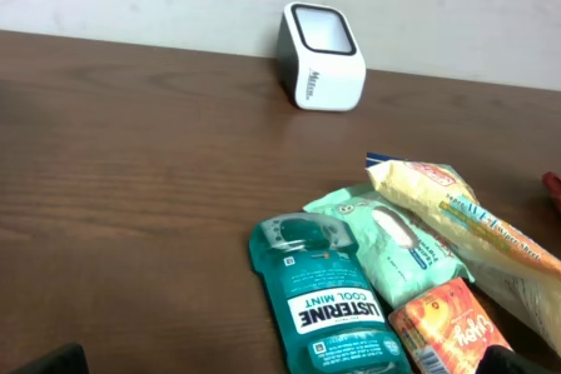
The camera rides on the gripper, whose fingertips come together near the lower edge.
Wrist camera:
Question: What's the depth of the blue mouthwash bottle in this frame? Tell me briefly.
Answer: It's 213 mm away.

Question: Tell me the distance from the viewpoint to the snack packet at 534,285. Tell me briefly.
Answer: Its depth is about 253 mm.

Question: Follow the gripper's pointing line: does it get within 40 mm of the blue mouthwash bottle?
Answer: no

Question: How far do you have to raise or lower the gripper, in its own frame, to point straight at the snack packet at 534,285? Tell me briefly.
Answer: You'd move 73 mm down.

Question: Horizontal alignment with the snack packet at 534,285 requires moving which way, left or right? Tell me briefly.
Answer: I'd say right.

